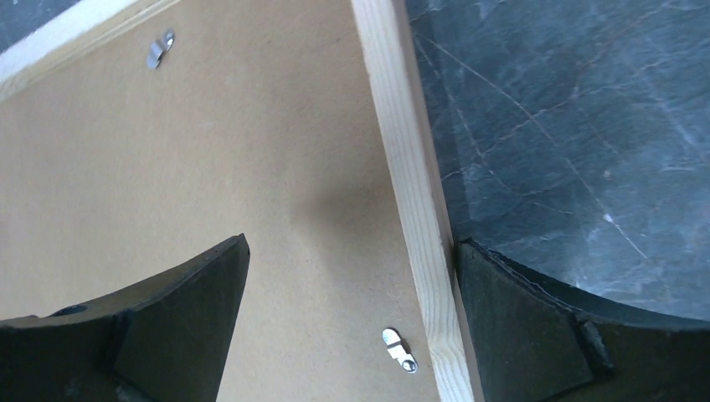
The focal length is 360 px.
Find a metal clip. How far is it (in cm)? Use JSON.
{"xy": [398, 351], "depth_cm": 17.1}
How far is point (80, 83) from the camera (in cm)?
22.4
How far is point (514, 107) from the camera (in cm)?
13.5
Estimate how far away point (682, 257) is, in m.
0.125
